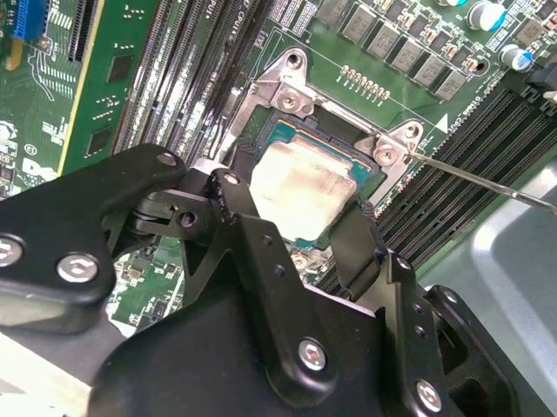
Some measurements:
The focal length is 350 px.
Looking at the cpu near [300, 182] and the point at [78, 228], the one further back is the cpu near [300, 182].
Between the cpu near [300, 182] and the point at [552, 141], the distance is 10.5 cm.
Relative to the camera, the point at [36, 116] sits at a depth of 14.1 cm.
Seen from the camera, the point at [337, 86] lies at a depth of 13.2 cm.
